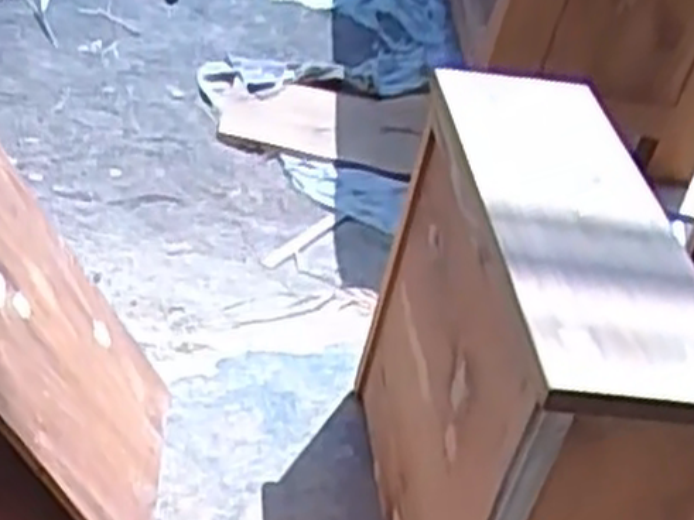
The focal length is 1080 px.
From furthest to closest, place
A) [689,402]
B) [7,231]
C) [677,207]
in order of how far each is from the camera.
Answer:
1. [677,207]
2. [7,231]
3. [689,402]

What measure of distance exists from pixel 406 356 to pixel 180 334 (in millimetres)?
376

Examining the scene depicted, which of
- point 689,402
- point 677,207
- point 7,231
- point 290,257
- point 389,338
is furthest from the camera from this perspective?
point 677,207

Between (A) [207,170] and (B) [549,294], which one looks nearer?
(B) [549,294]

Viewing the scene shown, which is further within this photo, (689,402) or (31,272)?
(31,272)

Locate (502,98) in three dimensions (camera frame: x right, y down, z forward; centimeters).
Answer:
(13.2, -14.0, 98.0)

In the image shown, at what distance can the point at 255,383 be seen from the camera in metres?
1.130

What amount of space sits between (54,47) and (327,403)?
1.152m

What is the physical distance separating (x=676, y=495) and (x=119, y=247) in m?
0.926

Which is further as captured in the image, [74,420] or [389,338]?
[389,338]

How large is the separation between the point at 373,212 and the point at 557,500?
3.211 feet

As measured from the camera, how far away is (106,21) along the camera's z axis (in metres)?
1.996

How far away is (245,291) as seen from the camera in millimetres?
1391

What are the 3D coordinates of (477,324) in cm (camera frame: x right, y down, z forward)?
(9.2, 4.7, 80.5)

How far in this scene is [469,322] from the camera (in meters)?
0.822

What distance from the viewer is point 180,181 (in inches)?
63.35

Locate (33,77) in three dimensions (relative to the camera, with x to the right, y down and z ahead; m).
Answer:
(-0.569, -0.333, 1.928)

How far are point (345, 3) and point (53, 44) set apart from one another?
0.585 m

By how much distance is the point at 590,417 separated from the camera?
0.671 meters

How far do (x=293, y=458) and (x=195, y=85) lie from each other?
930 millimetres

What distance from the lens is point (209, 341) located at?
129.1cm

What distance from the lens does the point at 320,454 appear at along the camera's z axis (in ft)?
3.535

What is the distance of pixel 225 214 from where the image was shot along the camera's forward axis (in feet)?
5.212
